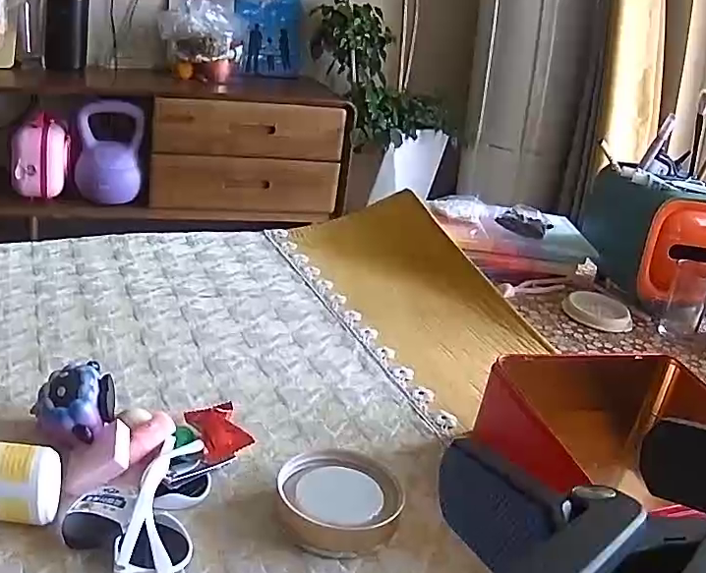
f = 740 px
Can you tell if the spot at x=126, y=259 is closer to the camera than the spot at x=10, y=563? Write 1 for yes and 0 for no. 0
In terms of distance from the camera, does the spot at x=617, y=562 exceed the spot at x=88, y=554? Write 1 for yes and 0 for no. 0
What's the depth of the spot at x=84, y=525 in this frame in centimetres? 36.3 centimeters
What distance separates the spot at x=662, y=114 from the camera in centimetres? 182.0 centimeters
